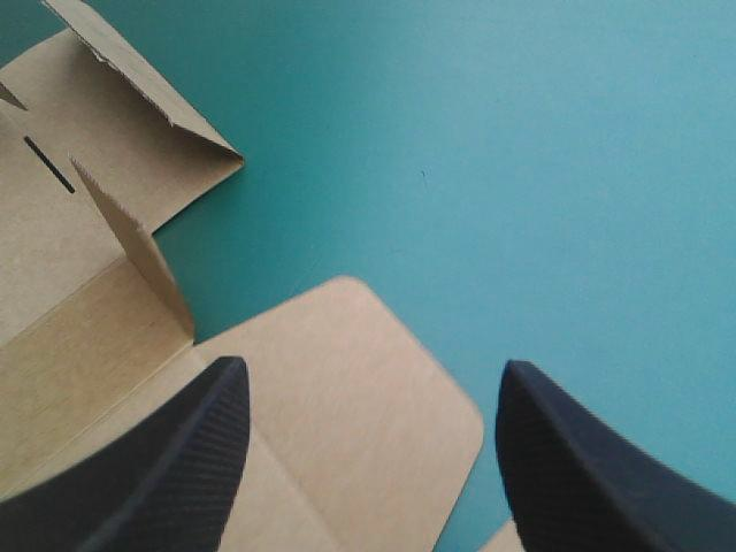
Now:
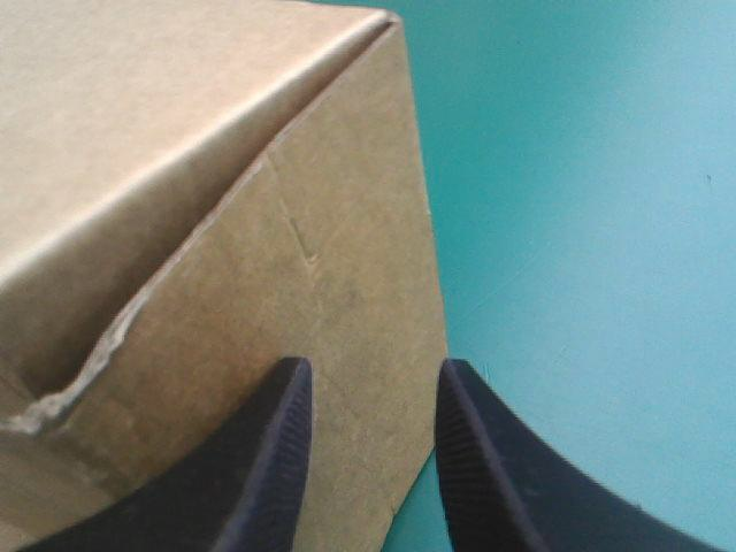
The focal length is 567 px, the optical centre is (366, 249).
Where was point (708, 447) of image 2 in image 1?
[448, 370]
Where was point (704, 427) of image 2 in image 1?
[443, 357]
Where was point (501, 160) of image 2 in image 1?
[283, 189]
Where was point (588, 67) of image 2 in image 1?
[333, 99]
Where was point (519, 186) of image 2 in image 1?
[300, 210]
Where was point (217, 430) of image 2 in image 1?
on the gripper
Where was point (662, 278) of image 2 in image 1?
[407, 261]
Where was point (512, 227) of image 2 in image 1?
[301, 244]
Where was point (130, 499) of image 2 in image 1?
on the gripper
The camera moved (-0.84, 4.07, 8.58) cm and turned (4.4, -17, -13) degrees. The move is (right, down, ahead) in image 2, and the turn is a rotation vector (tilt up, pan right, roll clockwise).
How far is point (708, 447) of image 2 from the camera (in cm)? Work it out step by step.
Match in image 1: (448, 370)
Lens distortion: small
Corrected for the turn = (448, 370) rotated by (-4.4, 17, 13) degrees = (596, 467)
Shift in x = 596 − 708 = -112 px
Pixels from centre = 596 − 366 = 230 px
Depth = (focal length × move right − pixels from centre × move ahead) ÷ shift = (567 × (-0.84) − 230 × 8.58) ÷ (-112) = (-476.28 − 1973.4) ÷ (-112) = -2449.68 ÷ (-112) = 21.9 cm
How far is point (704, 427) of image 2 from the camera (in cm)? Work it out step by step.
Match in image 1: (443, 357)
Lens distortion: small
Corrected for the turn = (443, 357) rotated by (-4.4, 17, 13) degrees = (593, 451)
Shift in x = 593 − 704 = -111 px
Pixels from centre = 593 − 366 = 227 px
Depth = (focal length × move right − pixels from centre × move ahead) ÷ shift = (567 × (-0.84) − 227 × 8.58) ÷ (-111) = (-476.28 − 1947.66) ÷ (-111) = -2423.94 ÷ (-111) = 21.8 cm
